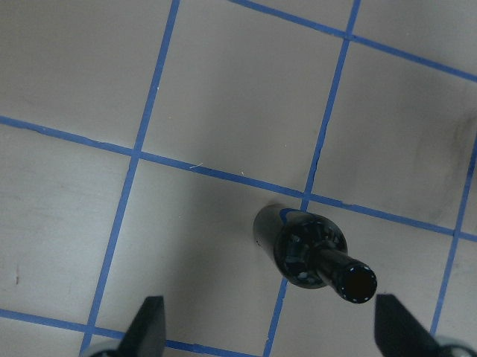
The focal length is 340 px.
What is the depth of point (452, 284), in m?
0.524
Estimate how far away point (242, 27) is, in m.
0.475
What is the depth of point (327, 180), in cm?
49.5
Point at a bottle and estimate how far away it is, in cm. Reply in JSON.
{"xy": [307, 247], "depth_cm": 31.4}
